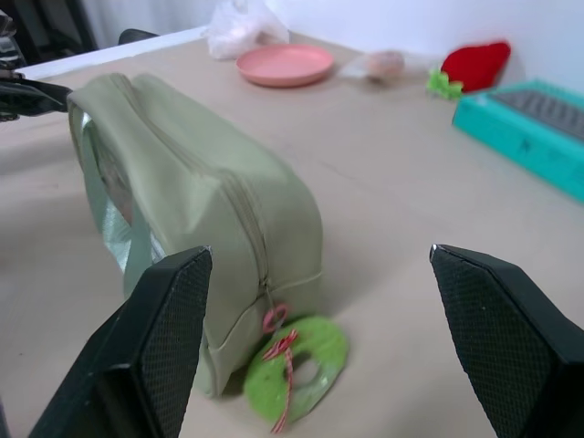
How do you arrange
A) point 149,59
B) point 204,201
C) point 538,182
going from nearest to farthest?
point 204,201
point 538,182
point 149,59

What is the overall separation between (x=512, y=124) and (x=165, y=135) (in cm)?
41.0

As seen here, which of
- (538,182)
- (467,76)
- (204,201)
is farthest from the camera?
(467,76)

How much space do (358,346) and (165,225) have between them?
0.506 ft

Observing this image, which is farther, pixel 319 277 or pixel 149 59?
pixel 149 59

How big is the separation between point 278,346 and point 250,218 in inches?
3.58

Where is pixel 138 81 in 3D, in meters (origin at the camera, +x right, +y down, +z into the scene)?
(-0.107, -0.098, 0.255)

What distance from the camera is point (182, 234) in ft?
0.592

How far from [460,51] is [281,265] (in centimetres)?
55.2

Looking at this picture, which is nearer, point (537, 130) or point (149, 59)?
point (537, 130)

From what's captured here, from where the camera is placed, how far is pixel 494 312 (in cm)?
7.2

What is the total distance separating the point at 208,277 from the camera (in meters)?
0.100

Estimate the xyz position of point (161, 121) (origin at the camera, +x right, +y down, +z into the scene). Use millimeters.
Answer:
(-77, -59, 217)

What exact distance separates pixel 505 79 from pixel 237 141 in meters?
0.571

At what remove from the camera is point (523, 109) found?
1.457ft

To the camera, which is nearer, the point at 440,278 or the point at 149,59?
the point at 440,278

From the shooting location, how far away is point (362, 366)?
0.237 m

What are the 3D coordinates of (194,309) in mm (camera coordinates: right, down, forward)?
(-22, 22, 86)

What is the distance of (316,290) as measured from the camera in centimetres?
24.6

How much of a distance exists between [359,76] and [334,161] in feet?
0.895

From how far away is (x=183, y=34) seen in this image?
0.913m

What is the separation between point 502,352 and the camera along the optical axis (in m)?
0.070

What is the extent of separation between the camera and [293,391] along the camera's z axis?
224 millimetres
